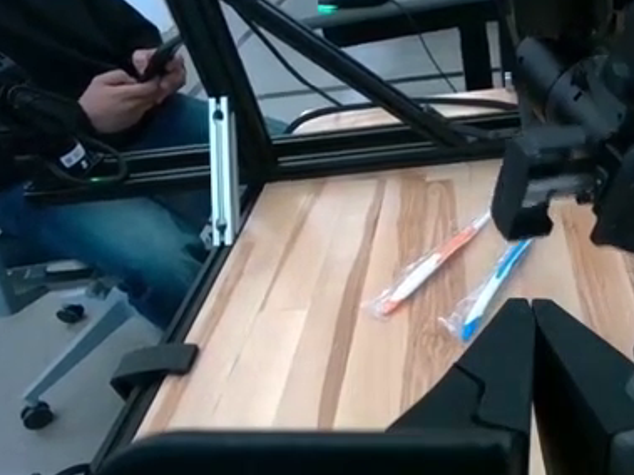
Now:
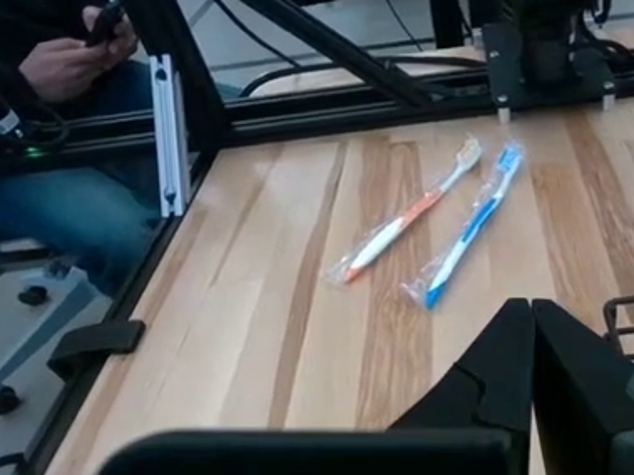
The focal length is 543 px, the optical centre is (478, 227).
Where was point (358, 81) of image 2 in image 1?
[396, 121]
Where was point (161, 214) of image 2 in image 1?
[212, 243]
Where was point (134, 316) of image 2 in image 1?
[189, 340]
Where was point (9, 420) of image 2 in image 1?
[43, 435]
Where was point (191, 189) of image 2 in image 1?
[240, 221]
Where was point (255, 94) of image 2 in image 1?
[298, 131]
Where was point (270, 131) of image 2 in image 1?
[313, 167]
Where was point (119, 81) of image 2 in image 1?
[168, 113]
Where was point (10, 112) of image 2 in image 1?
[78, 146]
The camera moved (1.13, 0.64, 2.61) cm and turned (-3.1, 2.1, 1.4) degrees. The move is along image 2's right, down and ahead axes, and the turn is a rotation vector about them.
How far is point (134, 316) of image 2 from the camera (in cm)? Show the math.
Same point in image 1: (189, 340)
Lens distortion: small
With the camera's turn undone = (189, 340) rotated by (3.1, -2.1, -1.4) degrees = (169, 319)
Disparity in x = 169 − 134 = 35 px
Pixels from centre = 169 − 478 = -309 px
Depth = (focal length × move right − pixels from centre × move ahead) ÷ disparity = (543 × 1.13 − (-309) × 2.61) ÷ 35 = (613.59 − (-806.49)) ÷ 35 = 1420.08 ÷ 35 = 40.6 cm
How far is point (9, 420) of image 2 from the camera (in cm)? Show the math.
Same point in image 1: (43, 435)
Lens distortion: too large to triangulate
Estimated depth ≈ 128.8 cm
